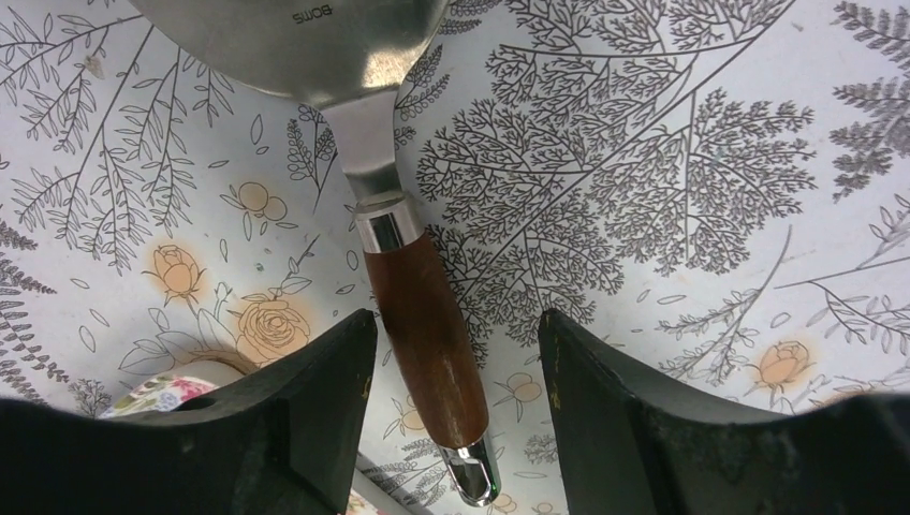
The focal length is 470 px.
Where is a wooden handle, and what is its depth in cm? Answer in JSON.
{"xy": [415, 297], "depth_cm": 14.2}
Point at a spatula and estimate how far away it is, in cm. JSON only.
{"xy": [326, 53], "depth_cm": 11.9}
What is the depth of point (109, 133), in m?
0.14
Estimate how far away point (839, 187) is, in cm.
13.6
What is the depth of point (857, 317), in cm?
15.6
